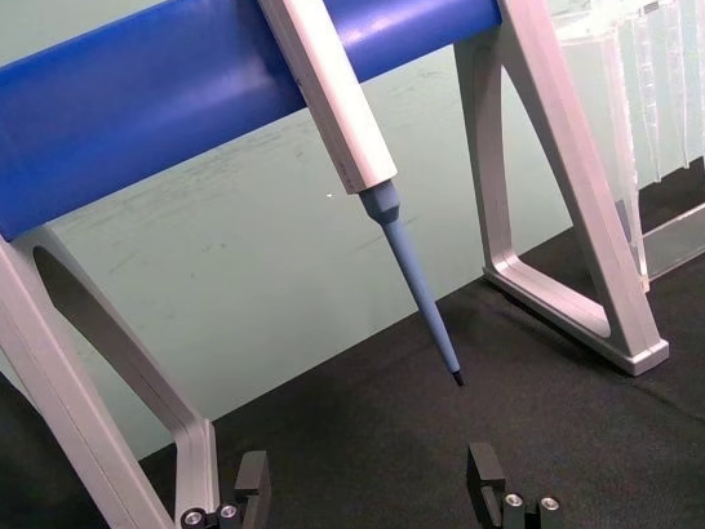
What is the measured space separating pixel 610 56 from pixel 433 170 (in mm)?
433

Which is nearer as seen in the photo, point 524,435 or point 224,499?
point 524,435

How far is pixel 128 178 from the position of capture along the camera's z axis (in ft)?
0.75

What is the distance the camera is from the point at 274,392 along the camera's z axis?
0.41 meters

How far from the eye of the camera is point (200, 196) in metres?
0.63

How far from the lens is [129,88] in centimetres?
22.2

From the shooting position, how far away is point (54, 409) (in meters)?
0.22

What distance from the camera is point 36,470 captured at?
0.56 meters

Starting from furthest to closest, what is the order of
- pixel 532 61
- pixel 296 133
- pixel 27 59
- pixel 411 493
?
pixel 296 133 → pixel 411 493 → pixel 532 61 → pixel 27 59

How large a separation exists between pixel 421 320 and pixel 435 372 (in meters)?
0.07

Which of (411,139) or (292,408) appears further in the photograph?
(411,139)

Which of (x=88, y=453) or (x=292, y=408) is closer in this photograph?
(x=88, y=453)

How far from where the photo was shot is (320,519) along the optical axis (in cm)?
28.6

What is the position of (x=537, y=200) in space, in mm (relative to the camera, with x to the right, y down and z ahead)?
(289, -100, 794)

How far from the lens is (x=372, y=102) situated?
2.186 feet

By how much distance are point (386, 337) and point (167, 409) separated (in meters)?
0.17

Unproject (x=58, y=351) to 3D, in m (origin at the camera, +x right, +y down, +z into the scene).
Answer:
(-0.128, 0.038, 0.219)

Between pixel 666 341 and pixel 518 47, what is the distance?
19.4 cm

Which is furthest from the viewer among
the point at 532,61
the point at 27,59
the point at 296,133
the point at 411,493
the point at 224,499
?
the point at 296,133

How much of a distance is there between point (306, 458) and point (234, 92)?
230 millimetres

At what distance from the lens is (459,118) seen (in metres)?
0.71

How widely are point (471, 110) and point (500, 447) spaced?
207 mm

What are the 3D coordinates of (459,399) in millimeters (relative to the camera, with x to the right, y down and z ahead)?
(68, 86, 325)
